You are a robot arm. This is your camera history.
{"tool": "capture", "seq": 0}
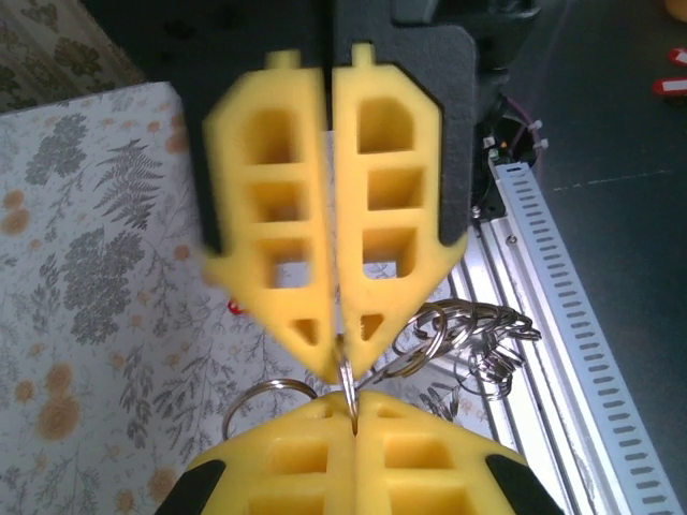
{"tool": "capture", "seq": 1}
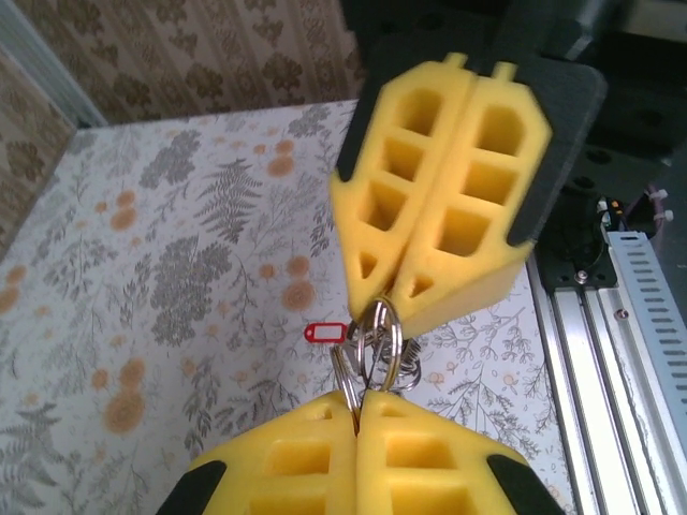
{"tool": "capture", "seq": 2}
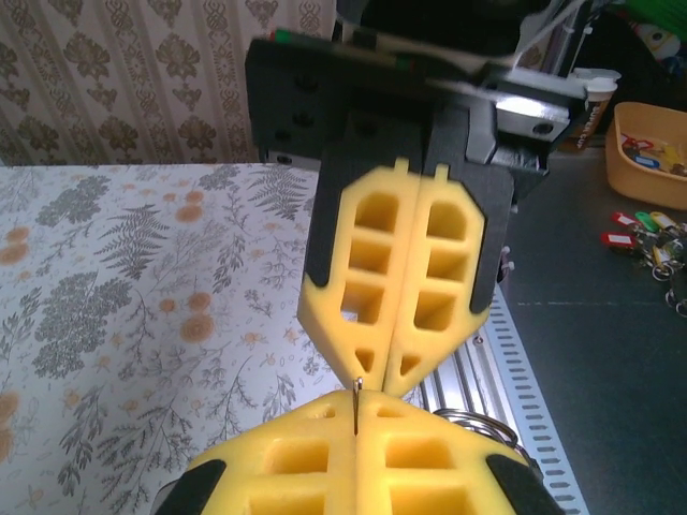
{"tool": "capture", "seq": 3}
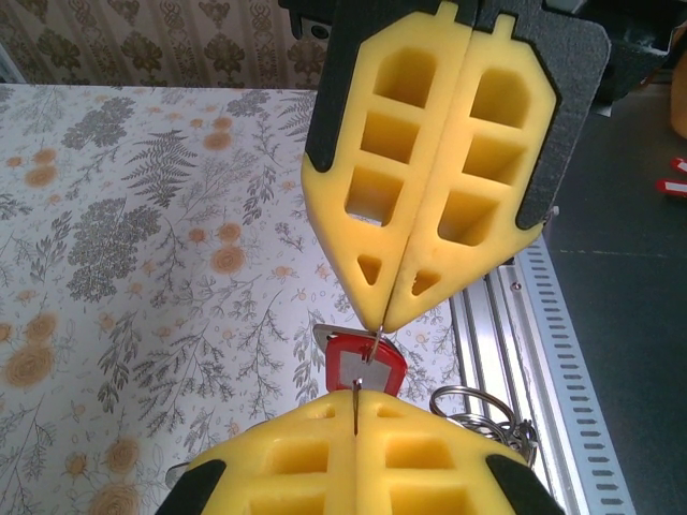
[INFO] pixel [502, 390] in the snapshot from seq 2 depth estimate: 45.7 centimetres
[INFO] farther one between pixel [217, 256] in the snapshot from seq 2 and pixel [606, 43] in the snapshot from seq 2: pixel [606, 43] in the snapshot from seq 2
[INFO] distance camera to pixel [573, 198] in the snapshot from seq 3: 56.4 centimetres
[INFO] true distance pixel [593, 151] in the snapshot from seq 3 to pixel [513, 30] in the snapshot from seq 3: 64.5 centimetres
